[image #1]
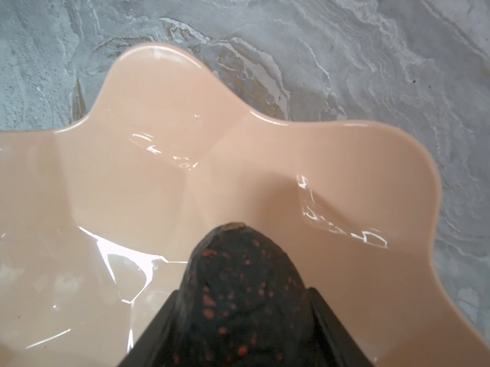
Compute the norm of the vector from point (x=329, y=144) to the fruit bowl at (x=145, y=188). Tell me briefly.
~91 mm

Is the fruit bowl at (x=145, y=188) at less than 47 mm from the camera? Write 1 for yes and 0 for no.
0

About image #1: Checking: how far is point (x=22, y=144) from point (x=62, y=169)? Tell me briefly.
17 mm

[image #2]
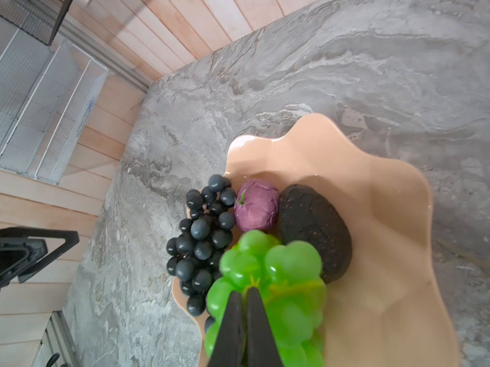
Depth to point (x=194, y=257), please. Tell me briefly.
Estimated at 217 mm.

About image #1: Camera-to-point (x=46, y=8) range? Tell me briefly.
I'd say 164 mm.

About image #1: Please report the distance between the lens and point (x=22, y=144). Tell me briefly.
92 mm.

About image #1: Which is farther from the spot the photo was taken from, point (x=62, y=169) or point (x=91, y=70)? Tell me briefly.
Point (x=91, y=70) is further.

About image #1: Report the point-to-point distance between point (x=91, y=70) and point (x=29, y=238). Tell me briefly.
Straight line: 116 mm.

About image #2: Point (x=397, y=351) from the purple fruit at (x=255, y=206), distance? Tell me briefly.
My estimate is 142 mm.

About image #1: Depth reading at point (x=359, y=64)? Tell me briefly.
Roughly 147 mm.

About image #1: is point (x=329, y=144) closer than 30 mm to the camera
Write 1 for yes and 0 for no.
0

